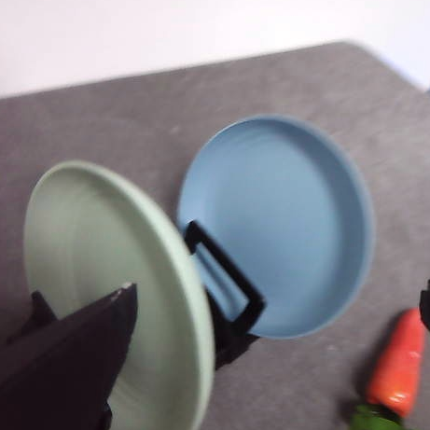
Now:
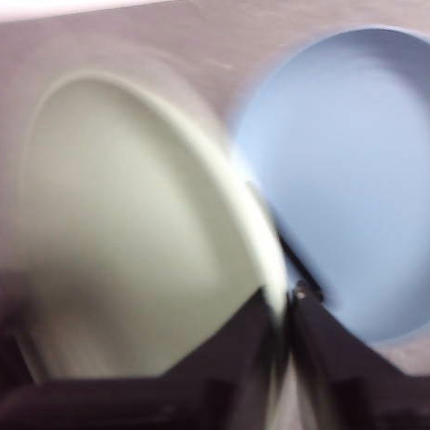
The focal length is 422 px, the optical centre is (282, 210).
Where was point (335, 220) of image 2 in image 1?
[260, 246]
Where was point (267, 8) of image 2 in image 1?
[206, 80]
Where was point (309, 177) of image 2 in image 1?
[240, 216]
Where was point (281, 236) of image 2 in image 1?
[221, 261]
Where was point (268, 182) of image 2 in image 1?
[210, 222]
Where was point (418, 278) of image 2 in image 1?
[318, 282]
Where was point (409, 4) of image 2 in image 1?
[325, 70]
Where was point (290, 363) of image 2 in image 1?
on the gripper
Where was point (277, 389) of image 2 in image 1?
on the gripper
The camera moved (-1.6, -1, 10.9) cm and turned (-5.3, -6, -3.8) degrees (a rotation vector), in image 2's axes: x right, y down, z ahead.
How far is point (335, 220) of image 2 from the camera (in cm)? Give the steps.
In image 1: (260, 246)
Lens distortion: small
Without the rotation = (260, 246) rotated by (5.3, 6, 3.8) degrees = (303, 207)
Disparity in x = 303 − 335 = -32 px
Pixels from centre = 303 − 282 = 21 px
Depth = (focal length × move right − pixels from centre × move ahead) ÷ disparity = (422 × (-1.6) − 21 × 10.9) ÷ (-32) = (-675.2 − 228.9) ÷ (-32) = -904.1 ÷ (-32) = 28.3 cm
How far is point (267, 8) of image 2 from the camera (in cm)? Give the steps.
In image 1: (206, 80)
Lens distortion: small
Without the rotation = (206, 80) rotated by (5.3, 6, 3.8) degrees = (259, 34)
Disparity in y = 34 − 8 = 26 px
Pixels from centre = 34 − 210 = -176 px
Depth = (focal length × move down − pixels from centre × move ahead) ÷ disparity = (422 × (-1) − (-176) × 10.9) ÷ 26 = (-422 − (-1918.4)) ÷ 26 = 1496.4 ÷ 26 = 57.6 cm
